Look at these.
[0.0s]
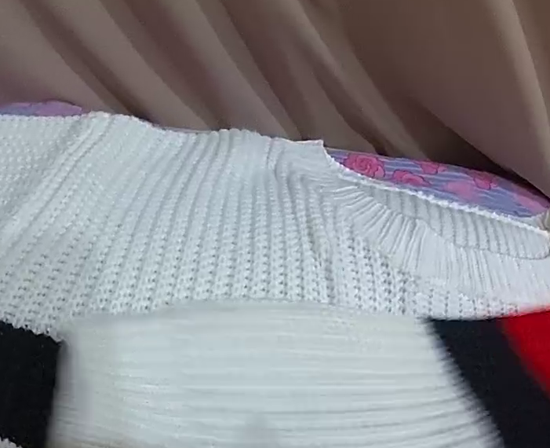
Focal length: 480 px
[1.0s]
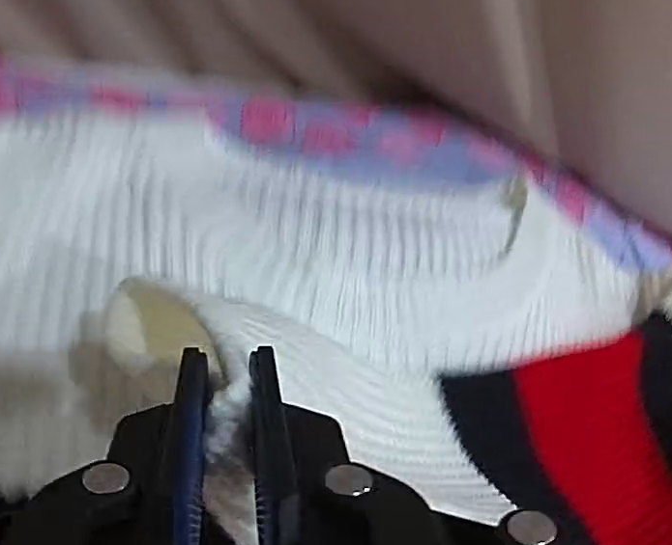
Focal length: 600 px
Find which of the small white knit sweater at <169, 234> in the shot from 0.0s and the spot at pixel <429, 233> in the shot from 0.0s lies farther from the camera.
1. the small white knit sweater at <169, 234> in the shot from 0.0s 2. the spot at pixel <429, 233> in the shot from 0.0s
2. the spot at pixel <429, 233> in the shot from 0.0s
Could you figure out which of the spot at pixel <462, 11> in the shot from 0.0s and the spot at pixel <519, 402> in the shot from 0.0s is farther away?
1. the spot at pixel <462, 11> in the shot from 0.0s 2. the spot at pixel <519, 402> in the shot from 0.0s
1. the spot at pixel <462, 11> in the shot from 0.0s
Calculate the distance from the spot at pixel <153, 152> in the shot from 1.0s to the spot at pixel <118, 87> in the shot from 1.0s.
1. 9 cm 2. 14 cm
1. 9 cm
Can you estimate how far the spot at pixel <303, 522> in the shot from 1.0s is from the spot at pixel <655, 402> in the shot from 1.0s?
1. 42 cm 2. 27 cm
2. 27 cm
